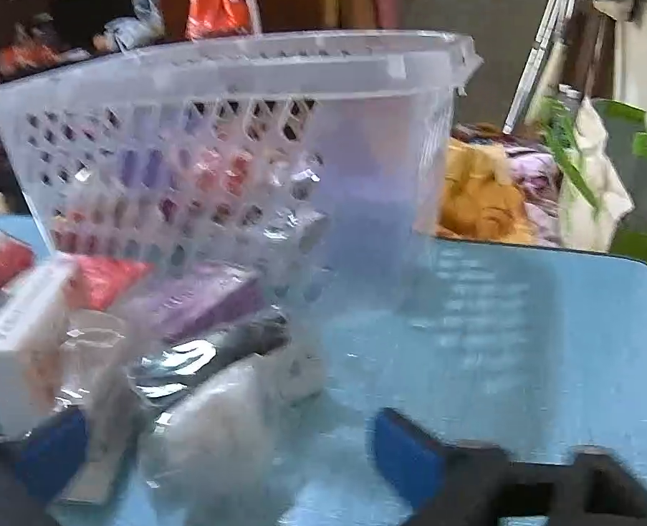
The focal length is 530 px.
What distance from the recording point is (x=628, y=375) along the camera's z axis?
218mm

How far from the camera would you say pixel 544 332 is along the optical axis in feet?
0.831

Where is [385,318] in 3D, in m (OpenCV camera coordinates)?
(0.032, 0.028, 0.271)

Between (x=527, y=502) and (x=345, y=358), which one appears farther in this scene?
(x=345, y=358)

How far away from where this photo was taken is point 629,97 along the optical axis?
4.141ft

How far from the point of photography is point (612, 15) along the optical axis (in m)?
1.143

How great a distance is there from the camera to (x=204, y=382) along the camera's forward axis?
0.550 feet

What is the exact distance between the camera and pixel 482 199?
3.325 ft

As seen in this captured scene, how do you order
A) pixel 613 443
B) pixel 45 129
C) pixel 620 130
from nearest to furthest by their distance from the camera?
pixel 613 443
pixel 45 129
pixel 620 130

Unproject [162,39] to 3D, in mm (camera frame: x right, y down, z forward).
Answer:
(-799, -1179, 2522)

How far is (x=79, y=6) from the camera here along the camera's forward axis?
273.3 centimetres

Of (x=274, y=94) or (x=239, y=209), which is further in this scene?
(x=239, y=209)

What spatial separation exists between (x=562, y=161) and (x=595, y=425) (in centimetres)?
57.0

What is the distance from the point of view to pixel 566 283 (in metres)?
0.294

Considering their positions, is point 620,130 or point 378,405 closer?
point 378,405

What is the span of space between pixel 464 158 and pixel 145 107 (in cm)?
97.4

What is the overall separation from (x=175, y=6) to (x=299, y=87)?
2584 mm

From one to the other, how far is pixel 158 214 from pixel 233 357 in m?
0.118

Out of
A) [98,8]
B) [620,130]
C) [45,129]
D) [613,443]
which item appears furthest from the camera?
[98,8]

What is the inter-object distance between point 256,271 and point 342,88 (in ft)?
0.346

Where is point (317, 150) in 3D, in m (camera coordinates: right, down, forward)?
(-0.002, -0.046, 0.217)

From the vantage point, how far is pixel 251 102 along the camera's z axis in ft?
0.690

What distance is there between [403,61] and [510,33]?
8.664ft
